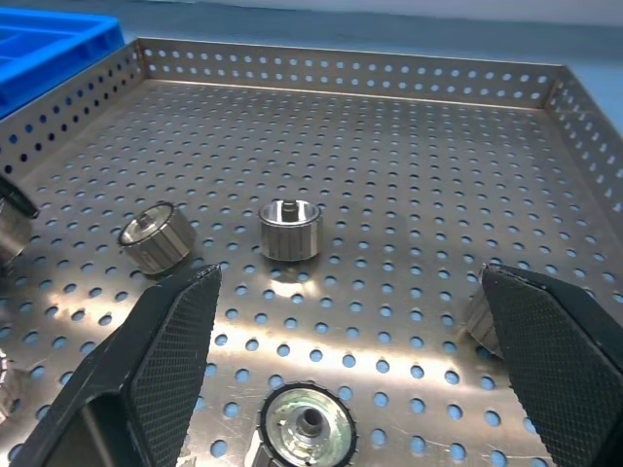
Give me the width of the metal roller at [159, 237], please. Give it in mm. Number only.
35

What depth does the camera see the metal roller at [159, 237] at? Give it in mm. Number only.
205

